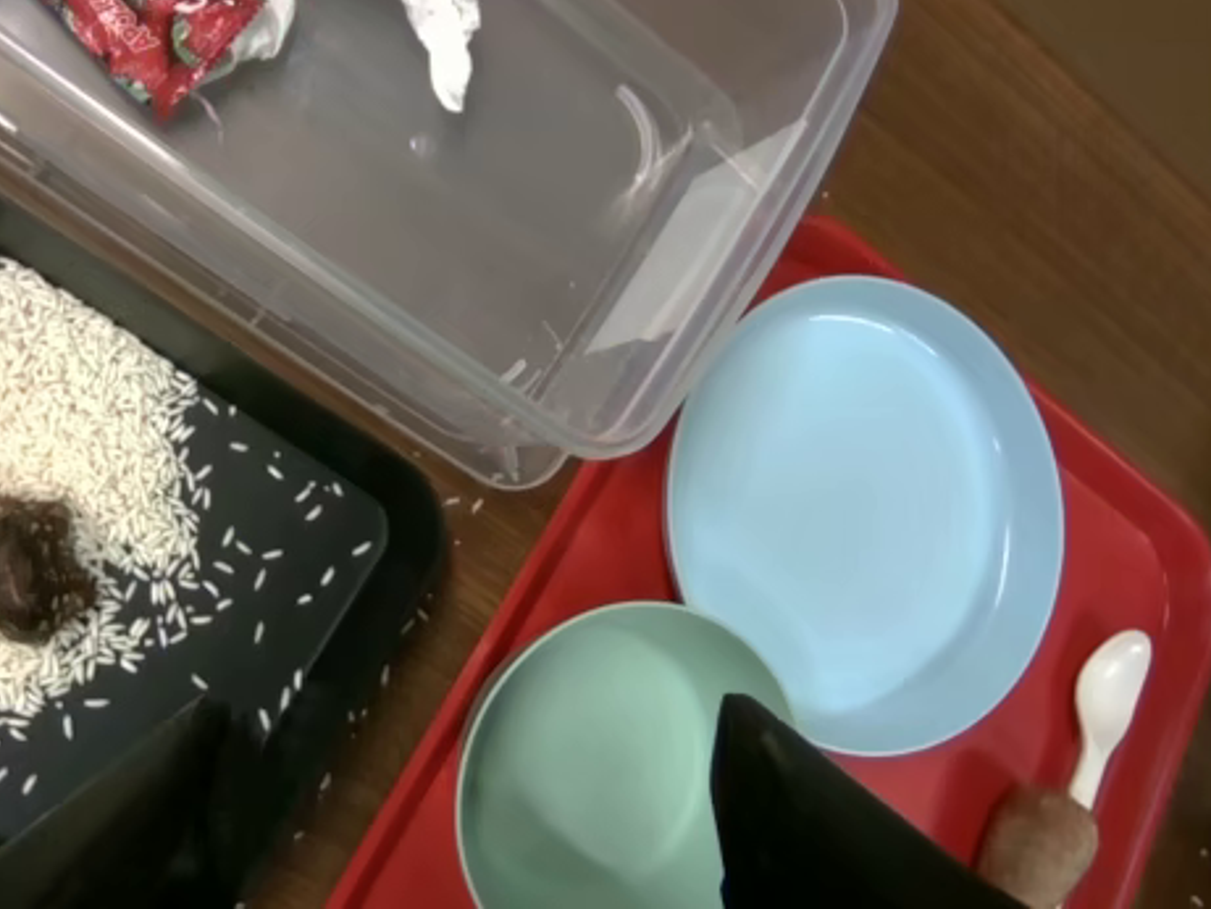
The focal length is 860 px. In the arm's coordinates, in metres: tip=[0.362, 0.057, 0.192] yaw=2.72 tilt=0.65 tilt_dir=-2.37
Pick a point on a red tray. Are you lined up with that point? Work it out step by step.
Red tray: at (1141, 571)
Spot straight below the gripper: (319, 616)
Offset right in the picture ≈ 0.374 m
Offset up in the picture ≈ 0.016 m
Picture right, in the arm's axes = (cos(yaw), sin(yaw)) = (cos(2.72), sin(2.72)) = (-0.912, 0.409)
Picture up, in the arm's axes = (-sin(yaw), cos(yaw)) = (-0.409, -0.912)
Move = offset right * picture right + offset up * picture up = 0.374 * (-0.912, 0.409) + 0.016 * (-0.409, -0.912) = (-0.348, 0.138) m
Target = tip + move = (0.362, 0.057) + (-0.348, 0.138) = (0.014, 0.195) m
Distance to move = sqrt((-0.348)^2 + 0.138^2) = 0.374 m
Lined up (within 0.02 m)? 0.374 >= 0.02, so no
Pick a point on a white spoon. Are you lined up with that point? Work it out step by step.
White spoon: at (1117, 668)
Spot straight below the gripper: (319, 616)
Offset right in the picture ≈ 0.343 m
Offset up in the picture ≈ -0.026 m
Picture right, in the arm's axes = (cos(yaw), sin(yaw)) = (cos(2.72), sin(2.72)) = (-0.912, 0.409)
Picture up, in the arm's axes = (-sin(yaw), cos(yaw)) = (-0.409, -0.912)
Move = offset right * picture right + offset up * picture up = 0.343 * (-0.912, 0.409) + (-0.026) * (-0.409, -0.912) = (-0.302, 0.164) m
Target = tip + move = (0.362, 0.057) + (-0.302, 0.164) = (0.060, 0.221) m
Distance to move = sqrt((-0.302)^2 + 0.164^2) = 0.344 m
Lined up (within 0.02 m)? 0.344 >= 0.02, so no
